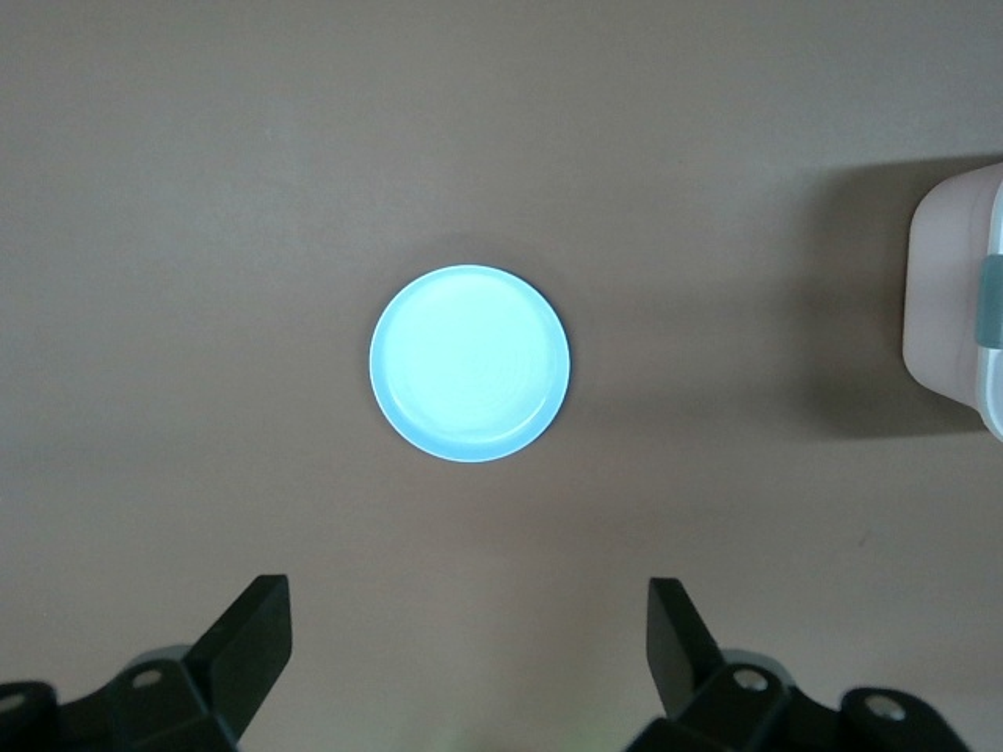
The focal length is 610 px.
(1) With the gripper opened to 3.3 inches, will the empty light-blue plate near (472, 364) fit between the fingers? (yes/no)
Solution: no
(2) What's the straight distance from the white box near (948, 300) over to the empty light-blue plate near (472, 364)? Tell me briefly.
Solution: Roughly 15.8 inches.
